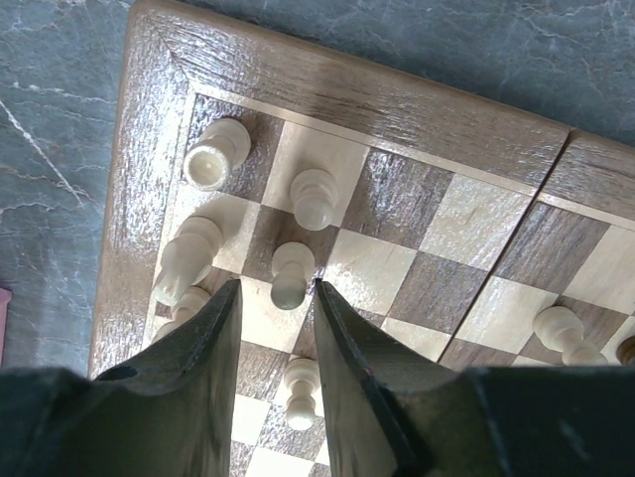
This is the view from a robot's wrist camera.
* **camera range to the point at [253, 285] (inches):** 7
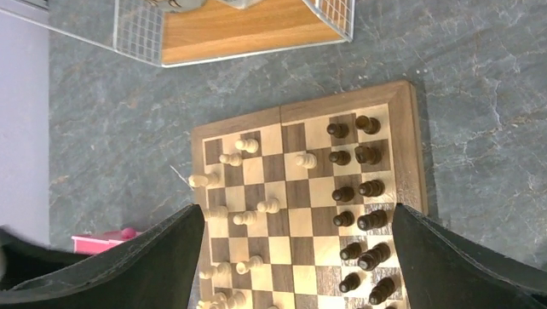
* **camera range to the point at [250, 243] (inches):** 17
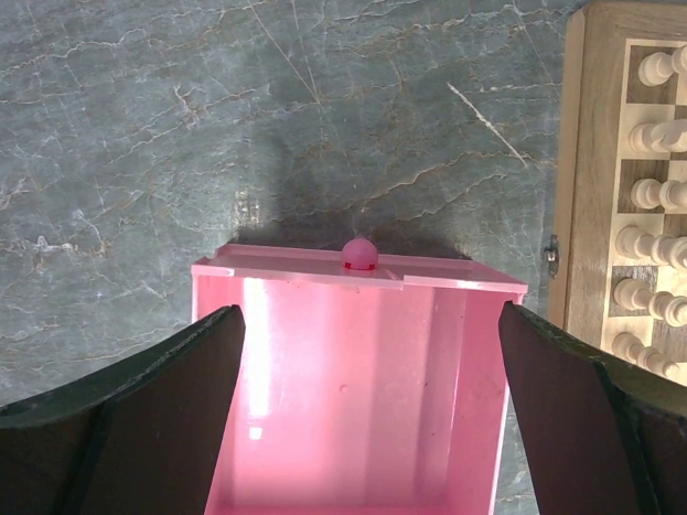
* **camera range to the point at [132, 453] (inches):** 3
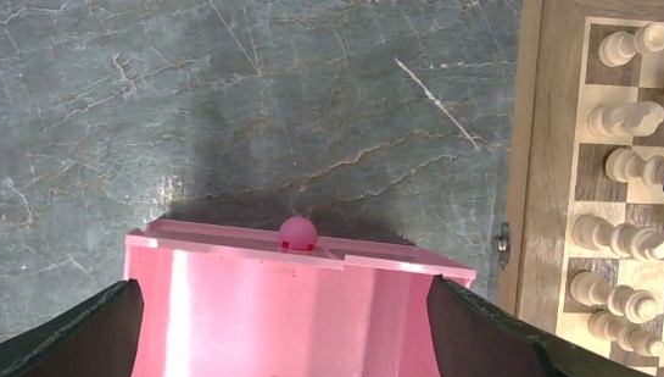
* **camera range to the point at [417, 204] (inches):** 12
